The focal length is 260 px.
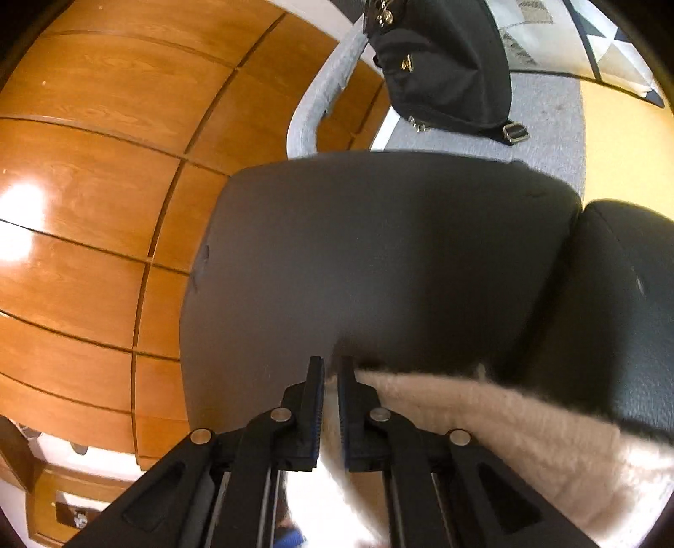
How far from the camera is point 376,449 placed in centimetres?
6.6

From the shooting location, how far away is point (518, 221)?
0.247 ft

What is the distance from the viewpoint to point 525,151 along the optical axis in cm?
22.5

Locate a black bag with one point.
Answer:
(442,63)

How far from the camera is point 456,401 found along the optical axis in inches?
3.10

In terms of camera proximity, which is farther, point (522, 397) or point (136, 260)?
point (136, 260)

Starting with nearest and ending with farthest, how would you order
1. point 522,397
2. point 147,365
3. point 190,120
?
point 522,397, point 190,120, point 147,365

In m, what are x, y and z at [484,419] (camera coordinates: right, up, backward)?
(0.051, -0.042, -0.069)

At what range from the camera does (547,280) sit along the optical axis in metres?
0.07

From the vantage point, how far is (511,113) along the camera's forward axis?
23.1 centimetres

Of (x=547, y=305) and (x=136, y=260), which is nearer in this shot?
(x=547, y=305)

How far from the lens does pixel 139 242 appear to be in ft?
2.23

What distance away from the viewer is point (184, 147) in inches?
25.36

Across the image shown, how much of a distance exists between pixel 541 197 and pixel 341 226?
113mm

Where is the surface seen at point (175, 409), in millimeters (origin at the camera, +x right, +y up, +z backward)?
(-726, -537, -949)

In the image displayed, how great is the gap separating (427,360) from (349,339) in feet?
0.15

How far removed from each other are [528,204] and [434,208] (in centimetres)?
4.3

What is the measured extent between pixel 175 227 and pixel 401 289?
0.86m
